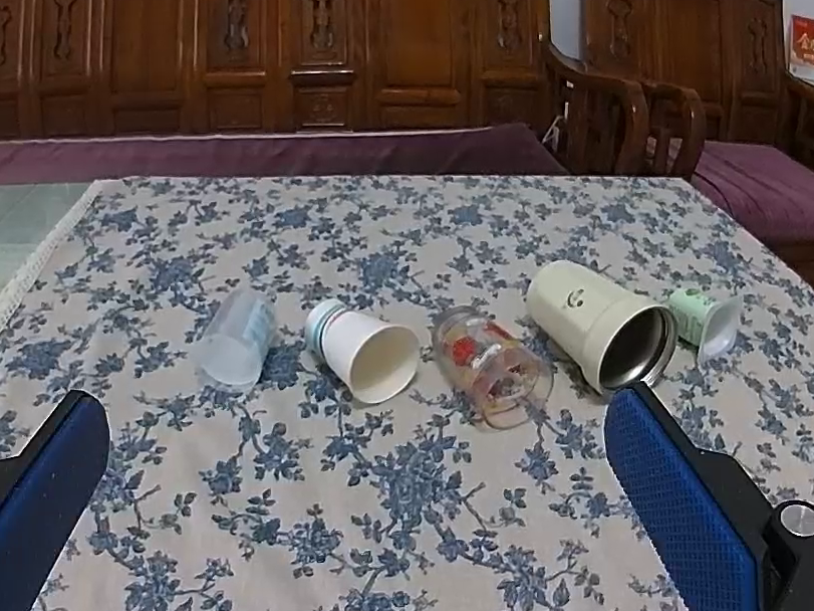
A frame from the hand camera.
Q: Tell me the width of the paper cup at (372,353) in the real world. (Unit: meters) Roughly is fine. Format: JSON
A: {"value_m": 0.06}
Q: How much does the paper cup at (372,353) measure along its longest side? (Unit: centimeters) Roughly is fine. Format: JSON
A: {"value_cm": 10}
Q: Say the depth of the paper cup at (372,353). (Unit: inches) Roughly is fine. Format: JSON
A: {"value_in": 19}
